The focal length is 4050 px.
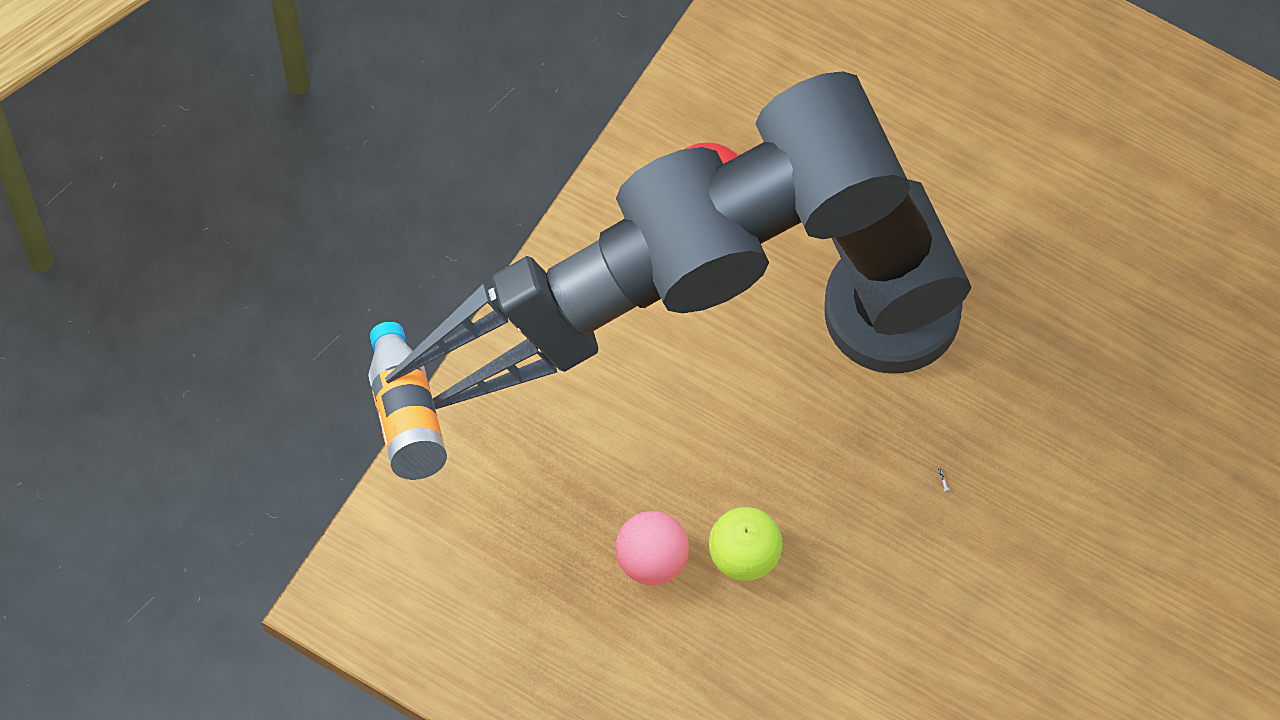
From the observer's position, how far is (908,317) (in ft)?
12.004

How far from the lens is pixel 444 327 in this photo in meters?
3.454

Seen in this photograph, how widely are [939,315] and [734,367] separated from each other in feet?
0.671

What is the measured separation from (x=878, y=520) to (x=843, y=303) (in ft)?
0.678

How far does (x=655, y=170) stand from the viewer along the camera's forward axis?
3408 millimetres

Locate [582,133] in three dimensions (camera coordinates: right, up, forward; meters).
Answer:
(-0.069, 0.273, 4.879)

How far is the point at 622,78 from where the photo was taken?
490.9 cm

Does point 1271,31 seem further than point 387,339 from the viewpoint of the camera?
Yes

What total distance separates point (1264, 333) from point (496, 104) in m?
1.387

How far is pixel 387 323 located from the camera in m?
3.542

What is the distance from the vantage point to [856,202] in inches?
133.32

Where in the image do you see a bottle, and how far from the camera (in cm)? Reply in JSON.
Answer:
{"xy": [405, 408], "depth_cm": 346.1}

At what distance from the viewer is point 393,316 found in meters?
4.784

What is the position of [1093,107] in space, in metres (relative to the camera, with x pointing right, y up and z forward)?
(0.433, 0.241, 3.863)

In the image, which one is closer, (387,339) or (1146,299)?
(387,339)

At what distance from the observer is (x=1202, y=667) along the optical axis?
3.636 meters

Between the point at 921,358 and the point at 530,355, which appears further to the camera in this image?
the point at 921,358

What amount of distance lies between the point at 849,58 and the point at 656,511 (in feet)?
1.711
